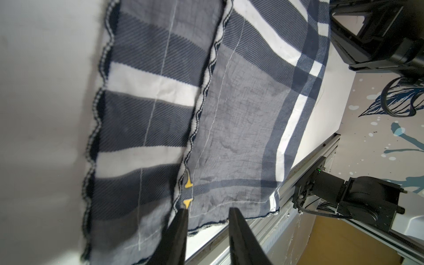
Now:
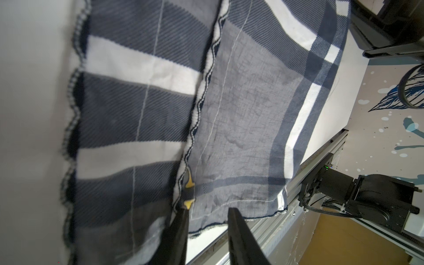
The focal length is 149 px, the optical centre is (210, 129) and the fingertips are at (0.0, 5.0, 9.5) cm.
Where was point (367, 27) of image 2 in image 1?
[348, 45]
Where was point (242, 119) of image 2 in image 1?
[236, 126]
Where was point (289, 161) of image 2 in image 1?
[280, 165]
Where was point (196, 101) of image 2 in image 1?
[195, 112]
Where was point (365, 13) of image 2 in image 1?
[345, 33]
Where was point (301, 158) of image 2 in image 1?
[292, 163]
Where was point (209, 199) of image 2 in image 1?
[206, 199]
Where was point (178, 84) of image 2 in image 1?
[180, 98]
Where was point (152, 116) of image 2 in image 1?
[157, 125]
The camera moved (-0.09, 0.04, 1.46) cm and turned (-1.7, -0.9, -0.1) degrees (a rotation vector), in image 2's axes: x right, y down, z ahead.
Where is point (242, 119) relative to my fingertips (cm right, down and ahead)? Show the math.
Same point in image 1: (236, 126)
Lens distortion: small
Corrected for the turn = (236, 126) rotated by (1.7, 0.9, 0.1) degrees = (238, 122)
Disparity in x = 238 - 242 = -4 px, too small to triangulate
Depth by eye ≈ 11.7 cm
Right of the camera = (x - centre x) · depth / focal length = (242 - 210) · 11.7 / 149 = 2.5 cm
Down from the camera = (y - centre y) · depth / focal length = (119 - 129) · 11.7 / 149 = -0.8 cm
Offset = (right, down, depth) - fingertips = (2.5, -0.8, 11.7) - (0.0, 5.0, 9.5) = (2.5, -5.8, 2.2) cm
Is that point where the fingertips would close? no
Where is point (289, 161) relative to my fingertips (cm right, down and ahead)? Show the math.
Same point in image 1: (280, 165)
Lens distortion: small
Corrected for the turn = (280, 165) rotated by (1.7, 0.9, 0.1) degrees = (282, 161)
Disparity in x = 282 - 289 = -7 px, too small to triangulate
Depth by eye ≈ 18.7 cm
Right of the camera ≈ 10.0 cm
Down from the camera ≈ 3.7 cm
Offset = (right, down, depth) - fingertips = (10.0, 3.7, 18.7) - (0.0, 5.0, 9.5) = (10.0, -1.3, 9.2) cm
Is that point where the fingertips would close? no
